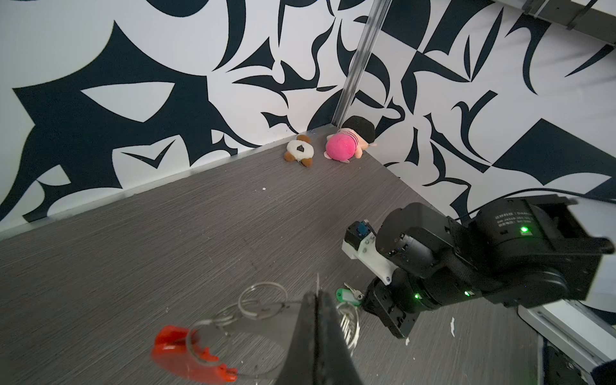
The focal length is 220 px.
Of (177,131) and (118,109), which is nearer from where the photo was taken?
(118,109)

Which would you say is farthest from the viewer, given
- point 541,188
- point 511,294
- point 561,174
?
point 541,188

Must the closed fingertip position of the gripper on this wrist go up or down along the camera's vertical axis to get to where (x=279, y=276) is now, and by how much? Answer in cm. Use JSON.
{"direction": "down", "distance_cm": 10.1}

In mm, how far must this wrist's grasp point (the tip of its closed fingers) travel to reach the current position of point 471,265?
182

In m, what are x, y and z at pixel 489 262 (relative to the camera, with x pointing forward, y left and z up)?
(0.197, -0.159, -0.068)

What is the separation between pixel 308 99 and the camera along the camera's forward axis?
0.67m

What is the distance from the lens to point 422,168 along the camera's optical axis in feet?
2.30

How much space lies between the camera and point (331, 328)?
2.83 inches

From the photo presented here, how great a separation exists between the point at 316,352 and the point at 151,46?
435 mm

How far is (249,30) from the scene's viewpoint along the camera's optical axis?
16.36 inches

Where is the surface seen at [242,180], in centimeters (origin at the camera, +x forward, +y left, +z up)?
(49.9, 17.0, 0.9)

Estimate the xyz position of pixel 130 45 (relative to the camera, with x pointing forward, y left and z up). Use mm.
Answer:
(309, 268, 187)

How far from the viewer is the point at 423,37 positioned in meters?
0.58

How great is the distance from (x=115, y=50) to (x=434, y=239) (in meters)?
0.47

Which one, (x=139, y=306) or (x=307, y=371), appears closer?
(x=307, y=371)

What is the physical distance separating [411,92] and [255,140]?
47.9 cm

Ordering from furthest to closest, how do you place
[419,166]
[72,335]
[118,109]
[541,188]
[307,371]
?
[419,166]
[541,188]
[118,109]
[72,335]
[307,371]

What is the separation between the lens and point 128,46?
30.8 cm

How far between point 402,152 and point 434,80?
21.6 centimetres

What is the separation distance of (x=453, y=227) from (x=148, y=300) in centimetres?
40.8

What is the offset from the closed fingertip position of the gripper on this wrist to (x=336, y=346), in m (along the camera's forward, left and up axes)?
(-0.028, -0.007, 0.005)

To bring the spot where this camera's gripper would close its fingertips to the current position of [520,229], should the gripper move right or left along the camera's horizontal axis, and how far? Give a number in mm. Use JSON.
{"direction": "right", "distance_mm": 174}

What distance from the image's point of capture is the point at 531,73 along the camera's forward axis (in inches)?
18.57

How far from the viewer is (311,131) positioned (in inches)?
29.69

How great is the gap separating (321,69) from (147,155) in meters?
0.48

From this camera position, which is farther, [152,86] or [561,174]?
[561,174]

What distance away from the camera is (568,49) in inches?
16.80
